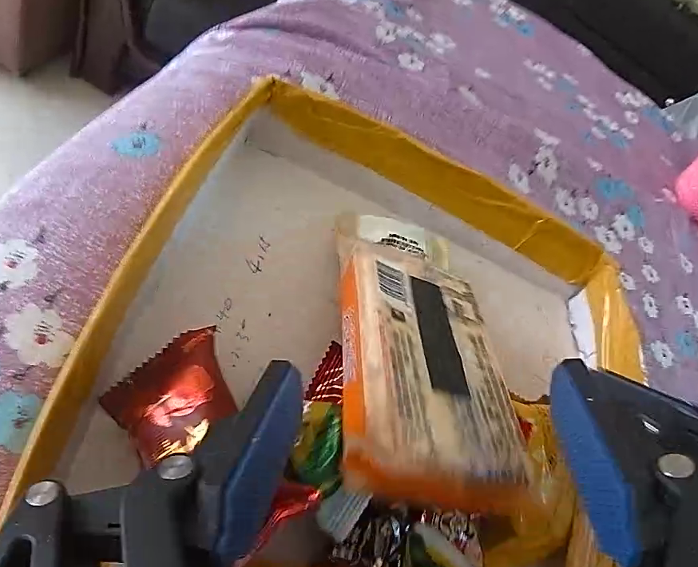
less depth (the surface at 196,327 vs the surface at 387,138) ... the surface at 196,327
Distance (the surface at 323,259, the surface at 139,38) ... 113 cm
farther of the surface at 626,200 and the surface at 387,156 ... the surface at 626,200
